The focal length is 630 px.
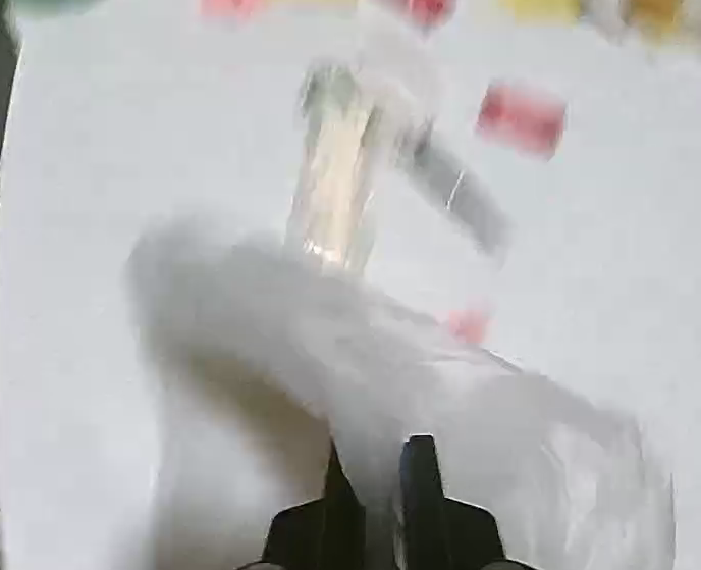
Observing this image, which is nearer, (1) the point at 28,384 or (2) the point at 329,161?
(1) the point at 28,384

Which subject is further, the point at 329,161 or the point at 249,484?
the point at 329,161

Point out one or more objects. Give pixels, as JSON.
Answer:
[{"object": "clear glove", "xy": [487, 448]}]

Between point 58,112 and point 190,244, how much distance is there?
118 millimetres

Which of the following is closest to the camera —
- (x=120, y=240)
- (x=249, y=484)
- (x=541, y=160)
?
(x=249, y=484)

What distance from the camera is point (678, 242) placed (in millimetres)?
323

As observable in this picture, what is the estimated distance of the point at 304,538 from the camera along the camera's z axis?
0.294 feet

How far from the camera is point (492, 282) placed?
0.297m

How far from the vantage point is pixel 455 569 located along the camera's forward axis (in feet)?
0.260

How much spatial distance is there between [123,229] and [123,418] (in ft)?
0.298

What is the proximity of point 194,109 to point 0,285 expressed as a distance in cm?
13.5

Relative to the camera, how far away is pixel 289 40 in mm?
348

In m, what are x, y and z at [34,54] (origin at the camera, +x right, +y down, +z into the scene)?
(-0.191, -0.139, 0.327)

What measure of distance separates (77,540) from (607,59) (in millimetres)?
413

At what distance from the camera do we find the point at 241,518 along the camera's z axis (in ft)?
0.771

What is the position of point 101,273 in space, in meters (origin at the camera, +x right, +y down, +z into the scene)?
(-0.115, -0.006, 0.275)

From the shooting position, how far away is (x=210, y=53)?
0.339 metres

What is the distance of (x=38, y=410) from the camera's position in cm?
24.6
